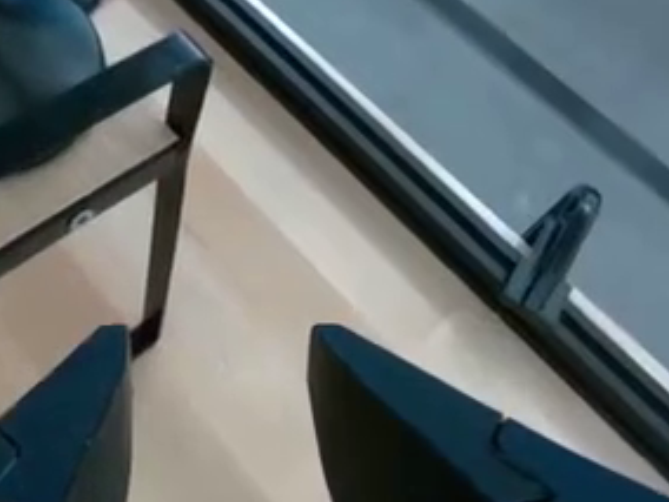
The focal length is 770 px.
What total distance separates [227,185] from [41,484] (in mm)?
320

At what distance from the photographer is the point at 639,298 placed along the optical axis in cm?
150.0

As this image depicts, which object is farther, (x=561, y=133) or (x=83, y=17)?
(x=561, y=133)

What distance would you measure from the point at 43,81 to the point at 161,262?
0.340 feet

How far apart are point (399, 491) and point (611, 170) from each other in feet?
5.438

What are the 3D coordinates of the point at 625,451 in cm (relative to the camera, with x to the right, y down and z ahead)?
(12.1, 8.6, 36.3)

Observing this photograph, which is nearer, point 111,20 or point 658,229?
point 111,20

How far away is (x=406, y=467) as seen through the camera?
0.079 m

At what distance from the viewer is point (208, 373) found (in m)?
0.326

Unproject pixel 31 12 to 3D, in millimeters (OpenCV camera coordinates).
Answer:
(-79, -63, 188)

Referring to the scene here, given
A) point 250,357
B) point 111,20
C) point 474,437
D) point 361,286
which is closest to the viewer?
point 474,437

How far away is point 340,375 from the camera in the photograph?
9.5 cm

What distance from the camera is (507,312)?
14.80 inches

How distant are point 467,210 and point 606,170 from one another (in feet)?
4.412

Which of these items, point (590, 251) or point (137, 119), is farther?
point (590, 251)

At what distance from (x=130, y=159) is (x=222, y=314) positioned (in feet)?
0.510

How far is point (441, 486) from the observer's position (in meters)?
0.073

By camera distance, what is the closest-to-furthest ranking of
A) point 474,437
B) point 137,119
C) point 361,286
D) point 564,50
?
point 474,437 < point 137,119 < point 361,286 < point 564,50

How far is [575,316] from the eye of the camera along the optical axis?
365 mm

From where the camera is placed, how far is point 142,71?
0.168m

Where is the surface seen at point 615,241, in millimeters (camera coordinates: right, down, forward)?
(503, -19, 1554)

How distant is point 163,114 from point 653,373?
0.854 feet

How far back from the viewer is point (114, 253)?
339 millimetres
